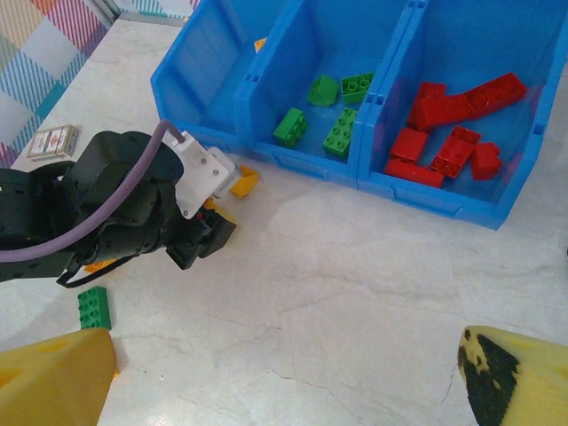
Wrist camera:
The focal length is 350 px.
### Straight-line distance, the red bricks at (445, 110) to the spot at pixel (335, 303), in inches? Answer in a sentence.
They're about 10.4 inches apart.

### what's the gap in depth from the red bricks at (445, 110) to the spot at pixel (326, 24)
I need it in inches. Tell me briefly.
About 2.8 inches further away.

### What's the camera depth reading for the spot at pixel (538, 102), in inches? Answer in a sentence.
I'd say 12.6 inches.

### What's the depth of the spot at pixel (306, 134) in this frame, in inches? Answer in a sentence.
The depth is 19.6 inches.

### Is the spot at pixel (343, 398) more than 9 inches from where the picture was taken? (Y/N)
Y

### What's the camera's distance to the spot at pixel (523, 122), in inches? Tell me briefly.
Estimated at 14.5 inches.

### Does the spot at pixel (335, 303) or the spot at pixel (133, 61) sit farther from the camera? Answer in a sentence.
It's the spot at pixel (133, 61).

